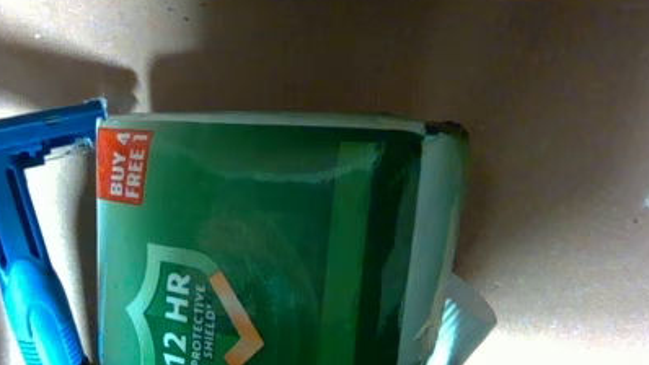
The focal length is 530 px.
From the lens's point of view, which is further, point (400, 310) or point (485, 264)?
point (485, 264)

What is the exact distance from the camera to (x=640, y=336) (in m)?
0.114

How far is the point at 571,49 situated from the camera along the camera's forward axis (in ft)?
0.319

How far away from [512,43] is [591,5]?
0.044ft

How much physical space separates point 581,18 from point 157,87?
0.075 meters

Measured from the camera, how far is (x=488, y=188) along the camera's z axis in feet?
0.343

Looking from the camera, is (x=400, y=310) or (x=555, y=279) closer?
(x=400, y=310)

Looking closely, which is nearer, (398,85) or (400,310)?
(400,310)

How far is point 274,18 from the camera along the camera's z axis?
0.095 meters

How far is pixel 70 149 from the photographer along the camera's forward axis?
0.093 m

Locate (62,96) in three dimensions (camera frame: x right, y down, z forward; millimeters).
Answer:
(-51, -17, 99)

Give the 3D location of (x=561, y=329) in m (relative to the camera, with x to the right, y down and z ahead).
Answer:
(0.049, 0.031, 0.113)

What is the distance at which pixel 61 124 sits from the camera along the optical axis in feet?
0.286

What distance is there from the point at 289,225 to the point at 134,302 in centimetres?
2.7

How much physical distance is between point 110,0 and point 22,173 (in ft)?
0.114

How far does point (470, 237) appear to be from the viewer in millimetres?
107

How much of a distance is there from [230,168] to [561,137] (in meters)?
0.064

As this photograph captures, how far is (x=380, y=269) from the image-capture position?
6.9 cm

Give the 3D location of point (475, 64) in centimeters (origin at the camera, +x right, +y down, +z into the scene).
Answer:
(2.6, -2.1, 9.8)

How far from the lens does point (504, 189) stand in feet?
0.343
